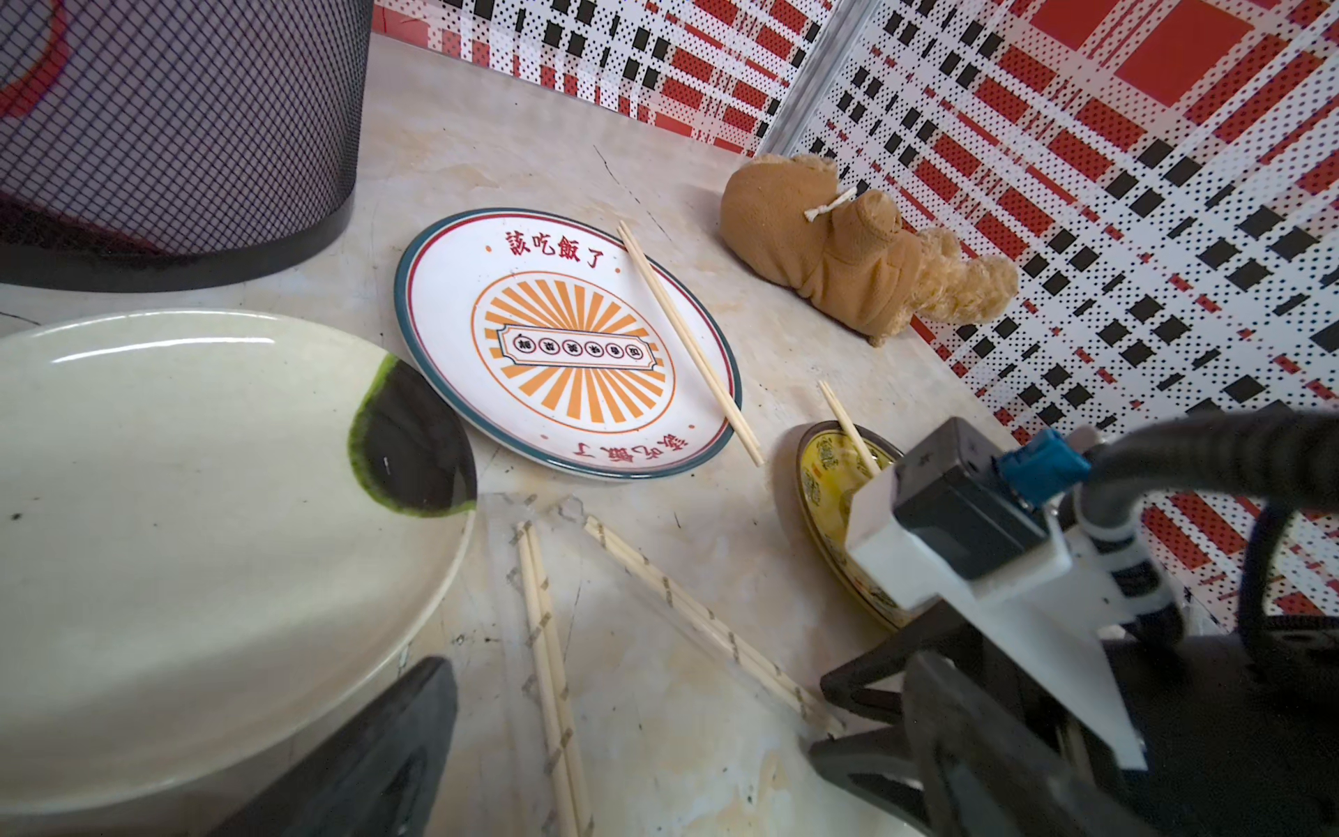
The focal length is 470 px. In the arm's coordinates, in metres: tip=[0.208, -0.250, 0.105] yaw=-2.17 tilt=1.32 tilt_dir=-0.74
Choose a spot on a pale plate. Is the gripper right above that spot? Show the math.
Pale plate: pixel (239, 469)
Going straight down, the gripper lands at: (546, 781)
Error right in the picture ≈ -0.126 m
Error up in the picture ≈ 0.074 m
Picture right, in the arm's axes = (cos(yaw), sin(yaw)) = (cos(-2.17), sin(-2.17)) = (-0.564, -0.826)
Picture up, in the arm's axes = (-sin(yaw), cos(yaw)) = (0.826, -0.564)
Move = error right · picture right + error up · picture up = -0.126 · (-0.564, -0.826) + 0.074 · (0.826, -0.564) = (0.132, 0.062) m
New position = tip + move = (0.208, -0.250) + (0.132, 0.062) = (0.340, -0.188) m
Length of the move = √(0.132² + 0.062²) = 0.146 m
Lined up (within 0.02 m)? 0.146 ≥ 0.02, so no
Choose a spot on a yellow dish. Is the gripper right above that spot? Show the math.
Yellow dish: pixel (830, 469)
Going straight down, the gripper lands at: (546, 781)
Error right in the picture ≈ 0.164 m
Error up in the picture ≈ 0.179 m
Picture right, in the arm's axes = (cos(yaw), sin(yaw)) = (cos(-2.17), sin(-2.17)) = (-0.564, -0.826)
Picture up, in the arm's axes = (-sin(yaw), cos(yaw)) = (0.826, -0.564)
Move = error right · picture right + error up · picture up = 0.164 · (-0.564, -0.826) + 0.179 · (0.826, -0.564) = (0.055, -0.236) m
New position = tip + move = (0.208, -0.250) + (0.055, -0.236) = (0.263, -0.486) m
Length of the move = √(0.055² + (-0.236)²) = 0.242 m
Lined up (within 0.02 m)? 0.242 ≥ 0.02, so no
